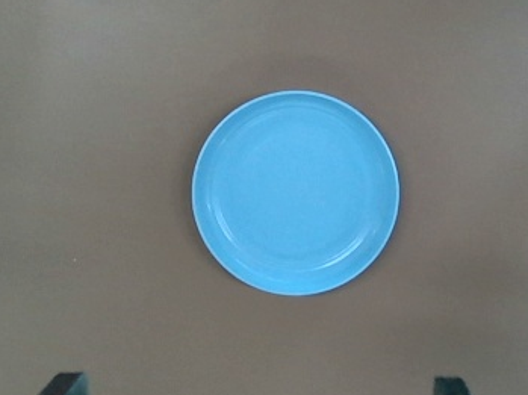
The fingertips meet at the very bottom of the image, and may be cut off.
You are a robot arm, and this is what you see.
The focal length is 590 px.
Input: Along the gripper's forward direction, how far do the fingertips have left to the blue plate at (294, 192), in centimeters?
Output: Approx. 42.0 centimeters.
